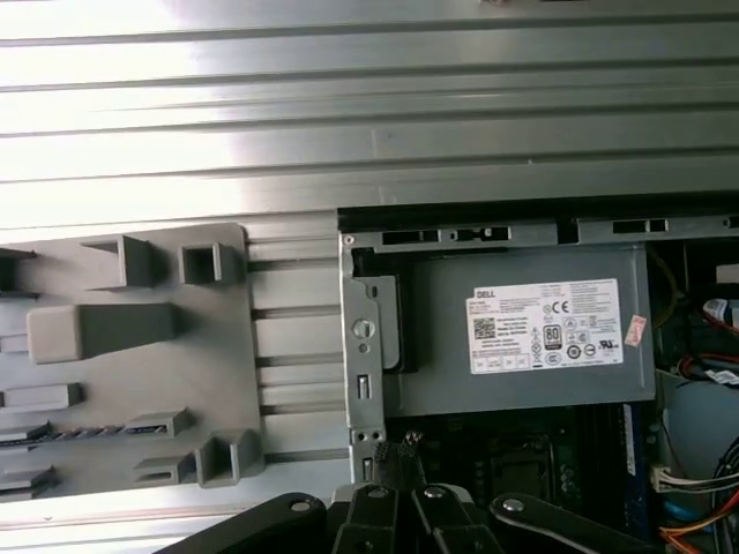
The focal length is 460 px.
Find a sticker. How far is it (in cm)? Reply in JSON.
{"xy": [545, 326], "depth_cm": 22.7}
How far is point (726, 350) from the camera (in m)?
0.328
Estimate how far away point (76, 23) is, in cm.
38.2
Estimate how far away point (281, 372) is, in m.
0.377
